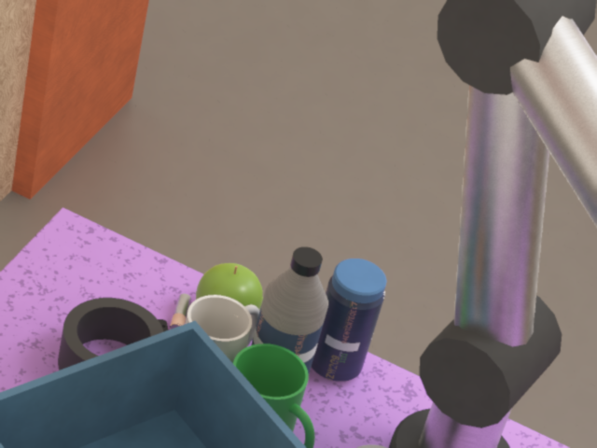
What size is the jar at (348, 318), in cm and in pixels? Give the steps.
True span ≈ 13.7 cm
Edges: (333, 379), (363, 259)
Apparent span = √((363 − 333)² + (379 − 259)²) = 124 px
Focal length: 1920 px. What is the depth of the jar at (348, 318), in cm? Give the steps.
Depth = focal length × true span ÷ apparent span = 1920 × 13.7 ÷ 124 = 212.1 cm
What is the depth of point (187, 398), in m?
1.927
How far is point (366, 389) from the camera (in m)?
2.036
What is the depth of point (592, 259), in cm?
341.0
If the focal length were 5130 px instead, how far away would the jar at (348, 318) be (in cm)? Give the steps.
Depth = focal length × true span ÷ apparent span = 5130 × 13.7 ÷ 124 = 566.8 cm
